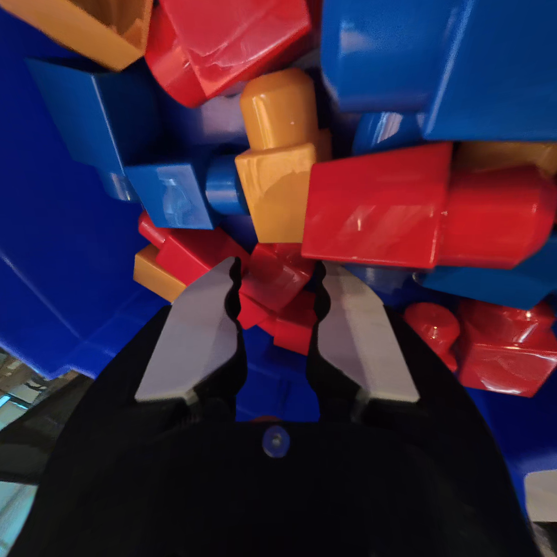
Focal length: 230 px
* **more remote of the rounded stud @ (280, 113) and the spot at pixel (289, 274):** the spot at pixel (289, 274)
* **more distant of the small shiny red block @ (274, 277) / the spot at pixel (168, 12):** the small shiny red block @ (274, 277)
* **the spot at pixel (29, 462) minus the deep blue plastic bin @ (45, 211) depth:** 21 inches
* **the small blue block @ (174, 196) z distance from camera:** 4 inches
